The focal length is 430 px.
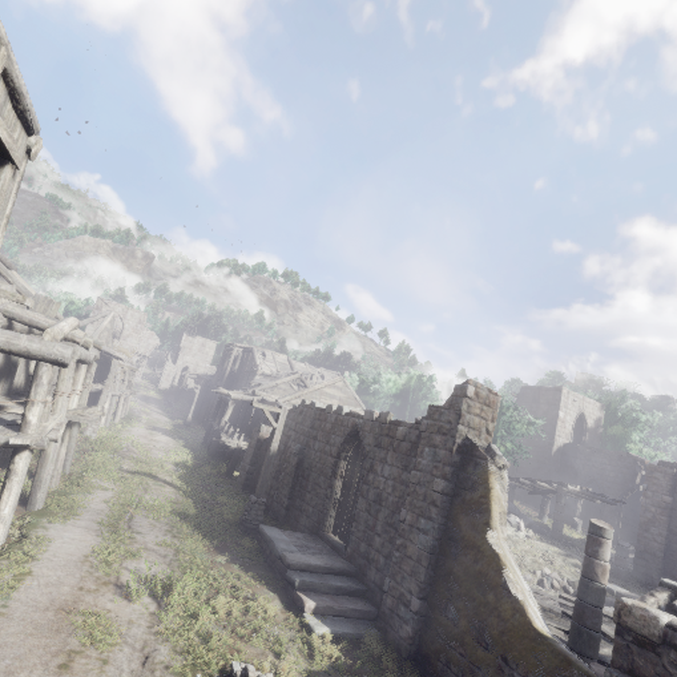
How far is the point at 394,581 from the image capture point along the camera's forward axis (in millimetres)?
11303

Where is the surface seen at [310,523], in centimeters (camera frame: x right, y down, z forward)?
(-114, 720, 1654)

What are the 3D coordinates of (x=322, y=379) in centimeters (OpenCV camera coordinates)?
(-311, 748, 7675)

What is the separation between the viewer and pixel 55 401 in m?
12.4

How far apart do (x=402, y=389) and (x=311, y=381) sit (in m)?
14.7

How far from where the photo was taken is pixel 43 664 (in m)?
6.47

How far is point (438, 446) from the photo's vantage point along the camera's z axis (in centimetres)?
1160

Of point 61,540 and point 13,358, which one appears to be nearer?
point 61,540

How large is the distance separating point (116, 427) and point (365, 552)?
2487 cm

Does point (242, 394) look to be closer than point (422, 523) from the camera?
No

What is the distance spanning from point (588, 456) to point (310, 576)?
1217 inches

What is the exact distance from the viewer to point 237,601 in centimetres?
1043

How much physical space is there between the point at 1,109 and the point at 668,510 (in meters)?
31.0

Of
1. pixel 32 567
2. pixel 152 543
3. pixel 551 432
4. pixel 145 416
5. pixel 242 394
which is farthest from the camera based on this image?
pixel 145 416

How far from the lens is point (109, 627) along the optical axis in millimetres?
7713

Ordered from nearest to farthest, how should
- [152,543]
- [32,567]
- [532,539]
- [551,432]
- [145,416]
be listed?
1. [32,567]
2. [152,543]
3. [532,539]
4. [551,432]
5. [145,416]

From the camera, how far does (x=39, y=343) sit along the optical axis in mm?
10490

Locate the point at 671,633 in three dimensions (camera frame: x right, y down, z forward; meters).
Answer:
(4.69, 4.20, 6.39)

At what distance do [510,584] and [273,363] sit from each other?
41.9 meters

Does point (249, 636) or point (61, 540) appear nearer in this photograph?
point (249, 636)

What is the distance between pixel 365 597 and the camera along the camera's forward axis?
12.4 m

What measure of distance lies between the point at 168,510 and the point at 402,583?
8.24 metres

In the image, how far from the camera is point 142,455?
23261mm
